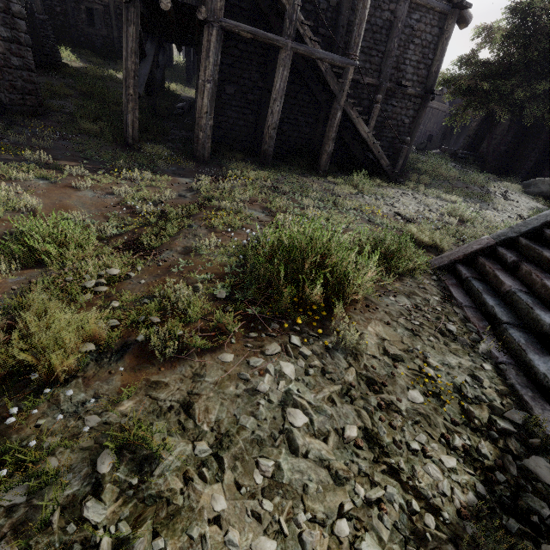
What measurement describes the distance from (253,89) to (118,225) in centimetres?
891

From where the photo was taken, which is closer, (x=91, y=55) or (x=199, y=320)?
(x=199, y=320)

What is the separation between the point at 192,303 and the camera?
2.84 meters

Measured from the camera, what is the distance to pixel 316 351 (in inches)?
111

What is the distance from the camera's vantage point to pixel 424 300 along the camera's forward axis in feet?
13.4

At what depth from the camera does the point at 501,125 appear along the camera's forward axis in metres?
25.5

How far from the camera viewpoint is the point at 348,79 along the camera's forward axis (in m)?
9.71

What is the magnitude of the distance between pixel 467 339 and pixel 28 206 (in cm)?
749

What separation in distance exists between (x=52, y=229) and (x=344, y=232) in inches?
208

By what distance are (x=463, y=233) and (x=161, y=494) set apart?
8261 millimetres

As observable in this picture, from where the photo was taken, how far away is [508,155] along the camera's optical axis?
2523 cm

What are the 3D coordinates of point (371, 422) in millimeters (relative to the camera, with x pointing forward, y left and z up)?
(2246, -790, -1204)

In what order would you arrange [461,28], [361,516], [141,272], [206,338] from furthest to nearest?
1. [461,28]
2. [141,272]
3. [206,338]
4. [361,516]

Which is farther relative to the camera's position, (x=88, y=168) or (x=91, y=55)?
(x=91, y=55)

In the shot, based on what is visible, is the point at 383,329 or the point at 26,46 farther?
the point at 26,46

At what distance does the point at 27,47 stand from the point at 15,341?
38.2ft

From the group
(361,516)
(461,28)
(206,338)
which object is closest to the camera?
(361,516)

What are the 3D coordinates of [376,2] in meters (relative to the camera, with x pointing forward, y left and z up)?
(10.59, -3.92, 10.51)

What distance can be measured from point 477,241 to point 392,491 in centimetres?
462

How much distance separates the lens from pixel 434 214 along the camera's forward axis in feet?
27.2

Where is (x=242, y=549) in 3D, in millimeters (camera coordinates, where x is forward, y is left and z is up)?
(1475, 173, -1472)

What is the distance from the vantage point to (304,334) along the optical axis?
2986 mm

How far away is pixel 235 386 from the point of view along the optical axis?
2301 mm
